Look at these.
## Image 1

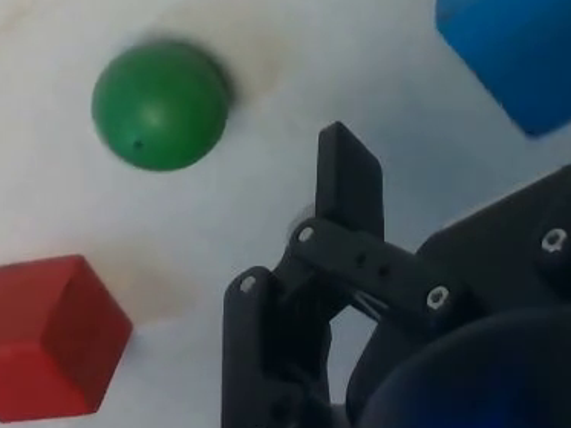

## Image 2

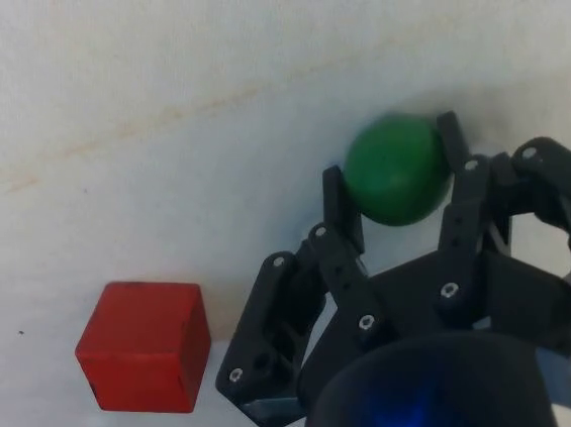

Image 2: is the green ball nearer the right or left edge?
right
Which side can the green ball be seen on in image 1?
left
